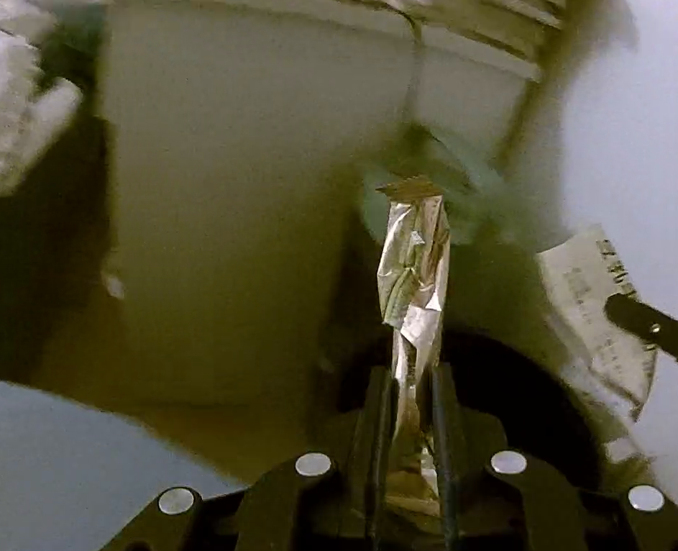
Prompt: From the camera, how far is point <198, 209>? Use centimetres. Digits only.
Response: 57.6

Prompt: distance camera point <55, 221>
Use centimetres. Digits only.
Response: 88.8

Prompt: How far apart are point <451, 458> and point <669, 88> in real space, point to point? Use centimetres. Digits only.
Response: 52.9

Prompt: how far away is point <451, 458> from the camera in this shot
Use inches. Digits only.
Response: 3.3

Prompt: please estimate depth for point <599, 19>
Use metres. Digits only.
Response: 0.467

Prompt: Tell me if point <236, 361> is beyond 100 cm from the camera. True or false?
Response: False

